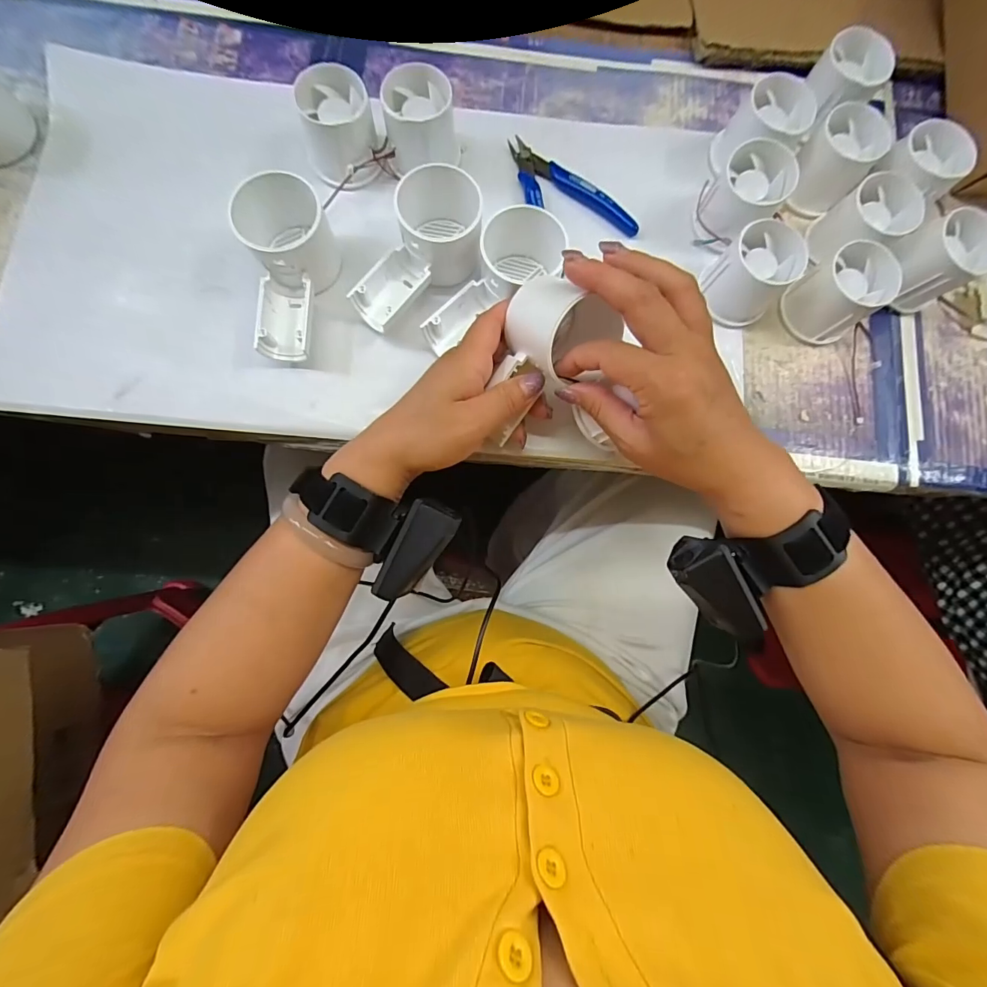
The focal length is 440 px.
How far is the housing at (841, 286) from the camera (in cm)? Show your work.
Edge pixels: (785, 328), (893, 253)
Actual span ≈ 9.9 cm
Span in the image = √((893 - 785)² + (328 - 253)²) = 131 px
Distance from the camera = focal length · actual span / span in the image = 440 · 9.9 / 131 = 33.3 cm
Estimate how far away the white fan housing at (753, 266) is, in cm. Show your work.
Edge pixels: (710, 316), (797, 230)
Actual span ≈ 9.2 cm
Span in the image = √((797 - 710)² + (316 - 230)²) = 122 px
Distance from the camera = focal length · actual span / span in the image = 440 · 9.2 / 122 = 33.2 cm
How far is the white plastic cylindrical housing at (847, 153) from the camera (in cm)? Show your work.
Edge pixels: (879, 110), (788, 207)
Actual span ≈ 10.4 cm
Span in the image = √((879 - 788)² + (207 - 110)²) = 133 px
Distance from the camera = focal length · actual span / span in the image = 440 · 10.4 / 133 = 34.4 cm
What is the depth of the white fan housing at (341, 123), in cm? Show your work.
Edge pixels: (308, 66), (339, 183)
Actual span ≈ 9.2 cm
Span in the image = √((339 - 308)² + (183 - 66)²) = 121 px
Distance from the camera = focal length · actual span / span in the image = 440 · 9.2 / 121 = 33.5 cm
